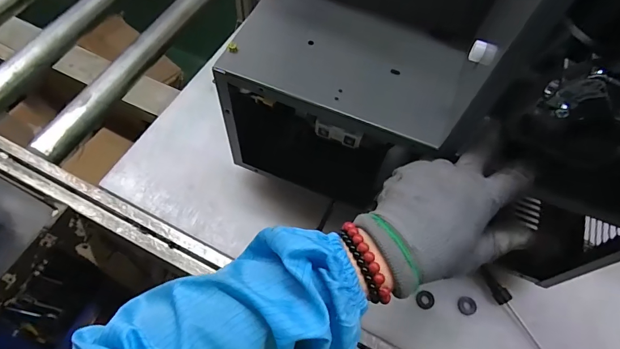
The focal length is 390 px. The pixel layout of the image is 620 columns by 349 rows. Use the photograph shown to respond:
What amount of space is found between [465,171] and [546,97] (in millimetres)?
75

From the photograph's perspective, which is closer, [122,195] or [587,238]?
[587,238]

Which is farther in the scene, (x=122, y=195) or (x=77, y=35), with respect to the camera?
(x=77, y=35)

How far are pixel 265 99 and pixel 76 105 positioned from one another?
0.369 meters

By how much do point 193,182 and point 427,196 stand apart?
0.352 meters

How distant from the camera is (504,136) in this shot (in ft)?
1.065

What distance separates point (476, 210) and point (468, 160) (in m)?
0.042

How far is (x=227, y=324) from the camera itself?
0.265 m

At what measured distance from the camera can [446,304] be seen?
19.11 inches

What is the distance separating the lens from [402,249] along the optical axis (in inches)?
11.03

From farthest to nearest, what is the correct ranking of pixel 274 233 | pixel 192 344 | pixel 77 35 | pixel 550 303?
pixel 77 35, pixel 550 303, pixel 274 233, pixel 192 344

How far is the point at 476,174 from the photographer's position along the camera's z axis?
1.002ft

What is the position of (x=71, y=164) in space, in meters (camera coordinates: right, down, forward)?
(-0.645, -0.027, 1.059)

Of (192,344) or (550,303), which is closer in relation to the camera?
(192,344)

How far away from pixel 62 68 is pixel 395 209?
943mm

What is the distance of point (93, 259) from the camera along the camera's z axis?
23.33 inches

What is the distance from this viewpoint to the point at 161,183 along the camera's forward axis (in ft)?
1.774

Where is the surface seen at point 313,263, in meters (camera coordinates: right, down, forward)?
(0.003, 0.063, 0.276)

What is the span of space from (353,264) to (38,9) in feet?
2.943

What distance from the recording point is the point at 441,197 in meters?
0.292

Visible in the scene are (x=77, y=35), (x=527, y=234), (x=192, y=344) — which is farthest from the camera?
(x=77, y=35)

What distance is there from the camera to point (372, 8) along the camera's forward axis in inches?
16.36

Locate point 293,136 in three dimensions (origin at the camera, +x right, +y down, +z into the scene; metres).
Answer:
(-0.022, -0.050, 0.515)
